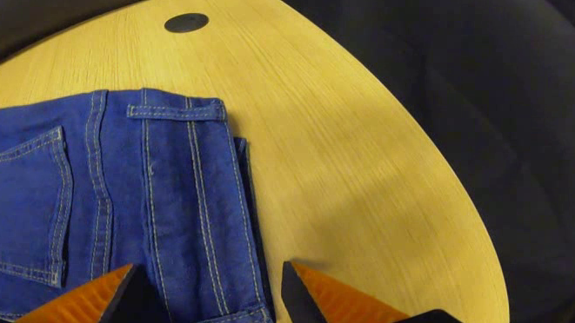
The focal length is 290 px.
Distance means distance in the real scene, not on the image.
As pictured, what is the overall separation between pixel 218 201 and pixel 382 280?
0.113 m

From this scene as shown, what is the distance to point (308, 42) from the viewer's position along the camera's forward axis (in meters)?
0.270

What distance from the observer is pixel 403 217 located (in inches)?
6.74

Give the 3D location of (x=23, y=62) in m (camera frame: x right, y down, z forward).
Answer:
(-0.370, -0.175, 0.246)

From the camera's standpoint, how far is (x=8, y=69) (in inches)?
9.32

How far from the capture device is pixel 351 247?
0.158 metres

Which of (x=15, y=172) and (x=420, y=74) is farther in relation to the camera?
(x=420, y=74)

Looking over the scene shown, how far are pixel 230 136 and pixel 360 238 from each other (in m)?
0.107

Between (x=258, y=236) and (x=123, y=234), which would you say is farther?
(x=258, y=236)

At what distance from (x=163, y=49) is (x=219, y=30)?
0.225 ft

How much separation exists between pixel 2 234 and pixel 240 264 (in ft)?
0.536

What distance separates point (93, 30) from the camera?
0.284 meters

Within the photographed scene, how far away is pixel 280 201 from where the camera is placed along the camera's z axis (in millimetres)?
172

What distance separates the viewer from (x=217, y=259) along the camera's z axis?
13.3cm

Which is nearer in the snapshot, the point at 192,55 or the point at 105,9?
the point at 192,55

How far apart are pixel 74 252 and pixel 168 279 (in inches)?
2.41

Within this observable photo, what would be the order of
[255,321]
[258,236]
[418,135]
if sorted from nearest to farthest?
1. [255,321]
2. [258,236]
3. [418,135]

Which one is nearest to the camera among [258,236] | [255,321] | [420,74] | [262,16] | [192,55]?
[255,321]

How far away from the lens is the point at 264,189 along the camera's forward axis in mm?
175

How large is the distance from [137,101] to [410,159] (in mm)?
197

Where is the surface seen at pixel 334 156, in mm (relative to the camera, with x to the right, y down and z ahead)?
(33, -4, 193)

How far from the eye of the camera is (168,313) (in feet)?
0.360

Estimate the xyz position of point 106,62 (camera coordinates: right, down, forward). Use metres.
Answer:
(-0.190, -0.128, 0.242)
